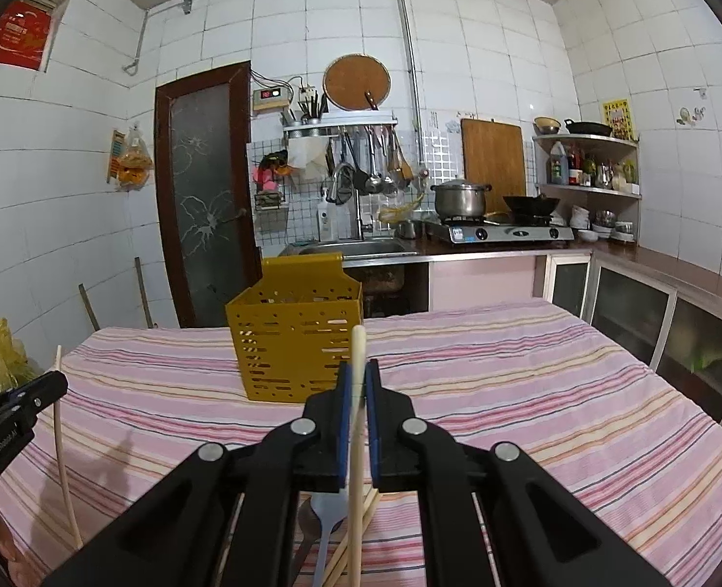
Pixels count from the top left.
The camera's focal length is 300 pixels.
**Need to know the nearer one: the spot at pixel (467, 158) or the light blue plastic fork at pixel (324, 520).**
The light blue plastic fork at pixel (324, 520).

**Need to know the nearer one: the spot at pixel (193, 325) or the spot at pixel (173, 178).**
The spot at pixel (173, 178).

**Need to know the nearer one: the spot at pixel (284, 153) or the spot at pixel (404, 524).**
The spot at pixel (404, 524).

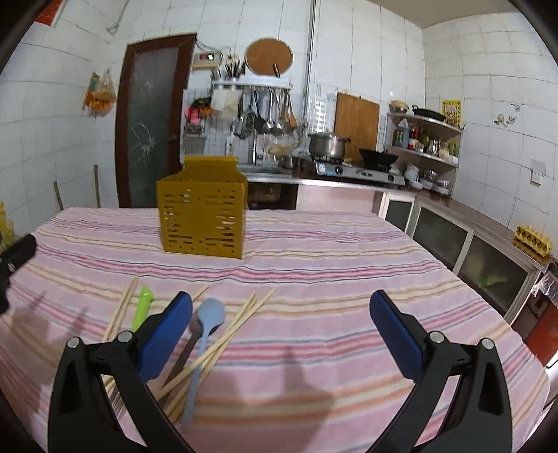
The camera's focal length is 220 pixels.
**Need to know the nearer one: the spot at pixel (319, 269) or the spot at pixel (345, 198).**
The spot at pixel (319, 269).

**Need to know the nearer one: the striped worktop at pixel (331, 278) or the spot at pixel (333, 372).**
The spot at pixel (333, 372).

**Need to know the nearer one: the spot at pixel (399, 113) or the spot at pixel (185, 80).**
The spot at pixel (185, 80).

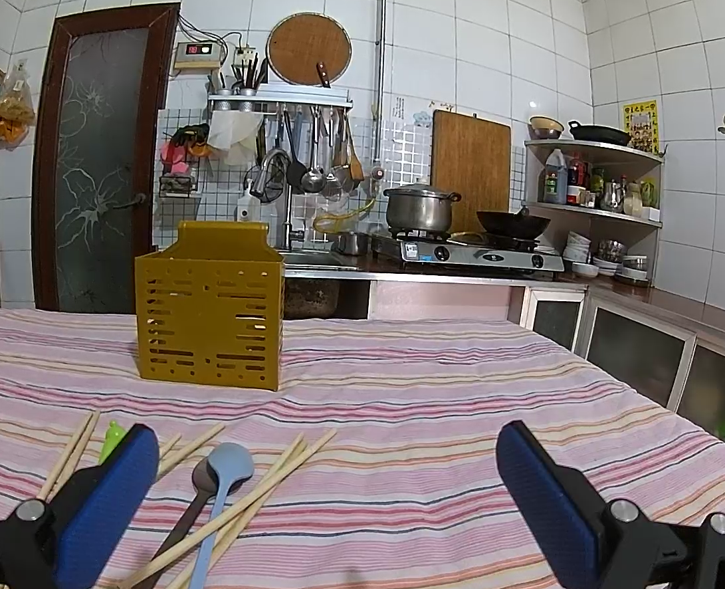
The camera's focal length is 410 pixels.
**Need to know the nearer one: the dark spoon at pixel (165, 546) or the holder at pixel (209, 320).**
The dark spoon.

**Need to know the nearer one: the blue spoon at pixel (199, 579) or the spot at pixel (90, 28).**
The blue spoon at pixel (199, 579).

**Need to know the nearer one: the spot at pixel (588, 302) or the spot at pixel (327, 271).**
The spot at pixel (327, 271).

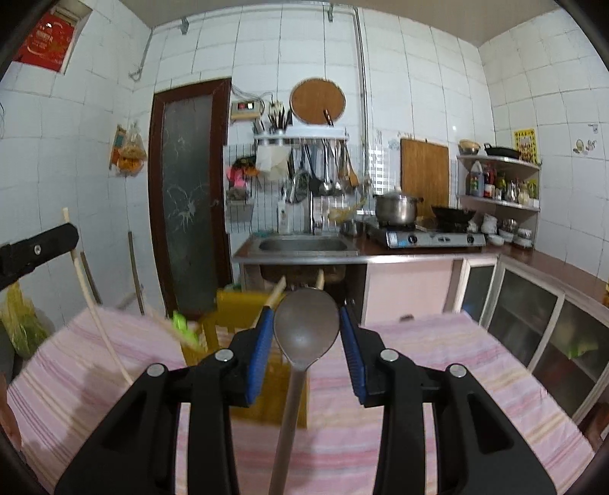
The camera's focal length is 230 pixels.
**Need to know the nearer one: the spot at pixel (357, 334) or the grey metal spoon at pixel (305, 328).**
The spot at pixel (357, 334).

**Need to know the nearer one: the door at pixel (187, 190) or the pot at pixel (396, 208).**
The pot.

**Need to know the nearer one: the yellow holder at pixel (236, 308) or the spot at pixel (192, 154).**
The yellow holder at pixel (236, 308).

